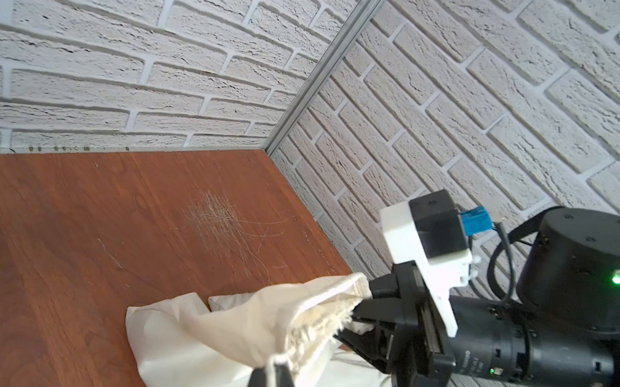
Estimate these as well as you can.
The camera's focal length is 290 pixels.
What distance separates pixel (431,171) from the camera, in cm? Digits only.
66.3
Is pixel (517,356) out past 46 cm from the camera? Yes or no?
No.
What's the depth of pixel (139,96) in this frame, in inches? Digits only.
18.3
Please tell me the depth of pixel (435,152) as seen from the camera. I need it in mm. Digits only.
658
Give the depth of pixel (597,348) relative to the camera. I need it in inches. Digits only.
8.8
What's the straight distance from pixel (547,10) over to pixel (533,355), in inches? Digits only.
21.8
